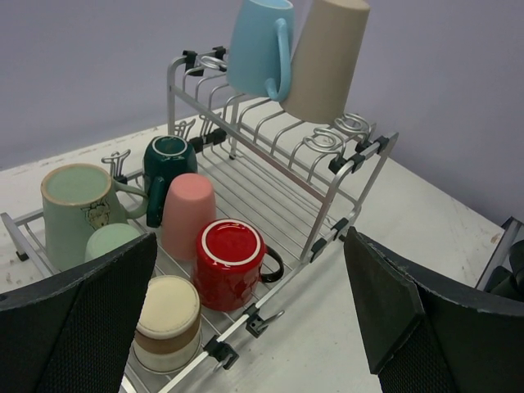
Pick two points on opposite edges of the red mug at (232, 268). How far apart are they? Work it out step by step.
True size ≈ 10.8 cm
Endpoints: (203, 228), (252, 295)
Size in pixels = √((252 − 203)² + (295 − 228)²) = 83 px
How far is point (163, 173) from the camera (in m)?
0.431
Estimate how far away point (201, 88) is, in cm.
81.9
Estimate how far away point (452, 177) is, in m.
0.798
